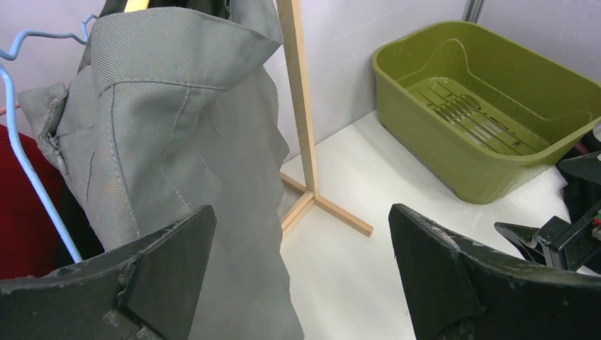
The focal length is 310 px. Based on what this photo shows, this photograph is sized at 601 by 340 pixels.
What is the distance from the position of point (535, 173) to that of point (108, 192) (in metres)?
0.64

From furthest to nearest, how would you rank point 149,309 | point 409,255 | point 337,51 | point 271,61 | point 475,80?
point 475,80 > point 337,51 > point 271,61 > point 409,255 > point 149,309

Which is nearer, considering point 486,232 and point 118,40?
point 118,40

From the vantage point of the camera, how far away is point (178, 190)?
0.19 metres

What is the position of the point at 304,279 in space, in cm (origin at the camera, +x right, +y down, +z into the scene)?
(-0.2, 19.2, 54.1)

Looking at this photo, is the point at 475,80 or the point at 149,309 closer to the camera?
the point at 149,309

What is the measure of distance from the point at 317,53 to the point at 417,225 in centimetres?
52.3

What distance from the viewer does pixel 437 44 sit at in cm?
72.4

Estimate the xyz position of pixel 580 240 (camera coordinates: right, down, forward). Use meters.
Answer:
(0.177, 0.045, 0.194)

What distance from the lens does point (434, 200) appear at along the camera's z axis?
0.61 m

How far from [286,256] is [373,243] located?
0.16 m

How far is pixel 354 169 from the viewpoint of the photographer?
0.68 meters

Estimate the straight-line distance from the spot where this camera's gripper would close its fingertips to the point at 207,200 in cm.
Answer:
9.7

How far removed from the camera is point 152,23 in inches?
6.00

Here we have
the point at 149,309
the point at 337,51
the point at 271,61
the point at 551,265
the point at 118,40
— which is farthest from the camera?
the point at 337,51

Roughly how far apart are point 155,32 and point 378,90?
1.886 feet

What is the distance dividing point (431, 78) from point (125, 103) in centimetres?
78.4

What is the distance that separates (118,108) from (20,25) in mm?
304

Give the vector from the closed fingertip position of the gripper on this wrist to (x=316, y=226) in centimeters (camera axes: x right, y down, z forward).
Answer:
(2.3, 9.0, 45.2)

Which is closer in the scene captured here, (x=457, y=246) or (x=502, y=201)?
(x=457, y=246)

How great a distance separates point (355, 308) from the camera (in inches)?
19.81

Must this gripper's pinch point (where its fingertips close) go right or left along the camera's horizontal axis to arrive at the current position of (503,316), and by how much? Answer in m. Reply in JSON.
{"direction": "right", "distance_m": 0.044}

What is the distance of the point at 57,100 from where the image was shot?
0.19 metres

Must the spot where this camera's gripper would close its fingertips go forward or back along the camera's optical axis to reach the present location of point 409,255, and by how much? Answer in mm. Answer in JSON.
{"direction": "back", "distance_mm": 31}

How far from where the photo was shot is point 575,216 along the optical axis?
54.8 centimetres

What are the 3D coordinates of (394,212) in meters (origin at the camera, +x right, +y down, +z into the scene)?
(0.040, 0.019, 0.139)

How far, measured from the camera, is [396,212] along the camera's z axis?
136 millimetres
